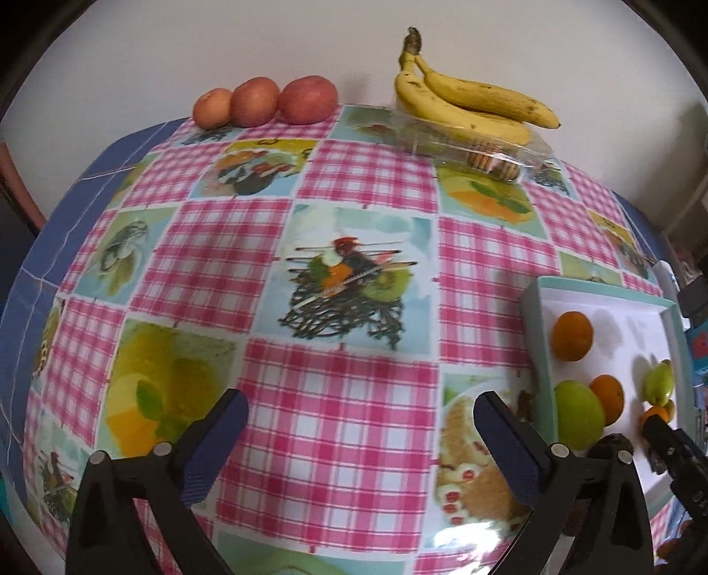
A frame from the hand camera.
Between the spot at [231, 492] and the spot at [379, 198], the one lying at greater depth is the spot at [379, 198].
The estimated depth of the spot at [444, 172] from the camera is 254 millimetres.
Along the camera's viewing axis, the spot at [351, 226] is 211 millimetres out.
The direct distance between the spot at [444, 172] and the spot at [231, 492] works out to 334 millimetres.
